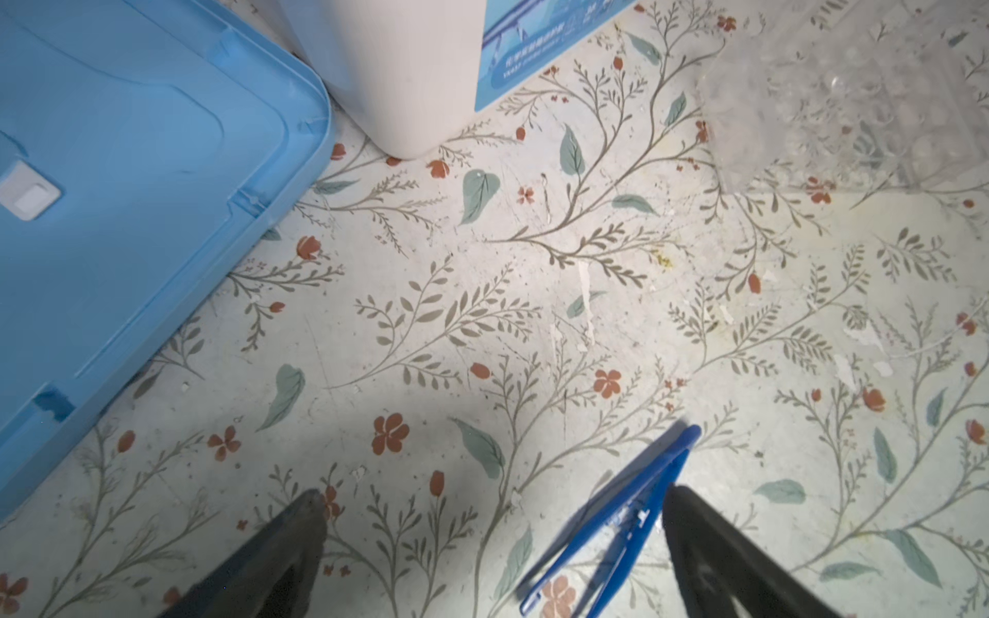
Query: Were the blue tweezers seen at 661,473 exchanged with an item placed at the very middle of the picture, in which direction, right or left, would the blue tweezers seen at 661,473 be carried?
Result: left
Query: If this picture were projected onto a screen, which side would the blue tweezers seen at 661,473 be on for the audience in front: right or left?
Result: right
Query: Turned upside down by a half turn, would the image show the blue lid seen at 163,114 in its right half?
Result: yes
